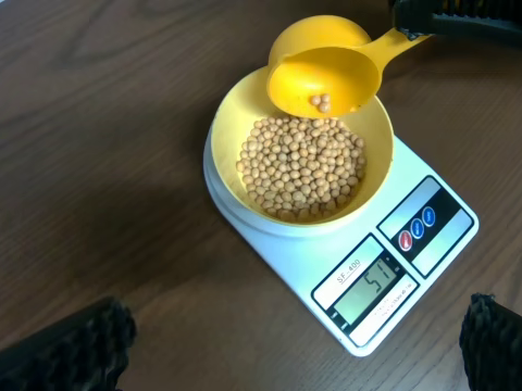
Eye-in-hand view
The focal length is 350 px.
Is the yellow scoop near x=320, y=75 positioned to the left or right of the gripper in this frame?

right

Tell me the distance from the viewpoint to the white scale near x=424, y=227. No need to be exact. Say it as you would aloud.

twenty-nine centimetres

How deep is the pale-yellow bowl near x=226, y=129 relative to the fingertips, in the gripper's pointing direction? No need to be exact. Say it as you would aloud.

seventeen centimetres

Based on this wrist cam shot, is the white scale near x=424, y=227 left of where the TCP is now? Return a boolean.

false

